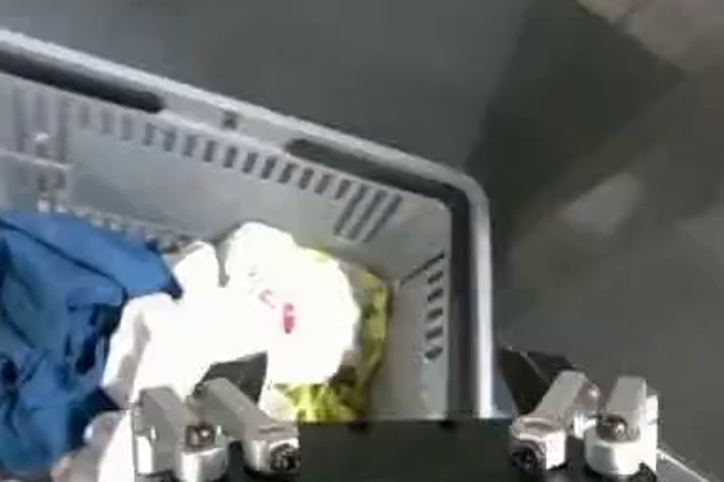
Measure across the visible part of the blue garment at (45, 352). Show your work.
Actual size ≈ 20.3 cm
Edges: (32, 471), (61, 214)
Apparent size = √((61 − 32)² + (471 − 214)²) = 259 px
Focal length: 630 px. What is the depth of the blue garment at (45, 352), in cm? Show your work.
Distance from the camera = focal length × actual size / apparent size = 630 × 20.3 / 259 = 49.4 cm
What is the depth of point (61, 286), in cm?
47.0
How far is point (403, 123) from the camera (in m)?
0.87
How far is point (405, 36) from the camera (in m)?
0.96
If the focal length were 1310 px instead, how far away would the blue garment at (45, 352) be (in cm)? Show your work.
Distance from the camera = focal length × actual size / apparent size = 1310 × 20.3 / 259 = 102.7 cm
